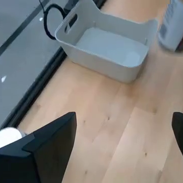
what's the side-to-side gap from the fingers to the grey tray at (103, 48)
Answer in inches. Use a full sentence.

Centering the tool tip on the grey tray at (103, 48) calls for a sideways translation of 1.1 inches to the left.

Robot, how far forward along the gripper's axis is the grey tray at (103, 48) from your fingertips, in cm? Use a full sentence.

Measured along the approach axis, the fingertips are short of the grey tray at (103, 48) by 33.6 centimetres.

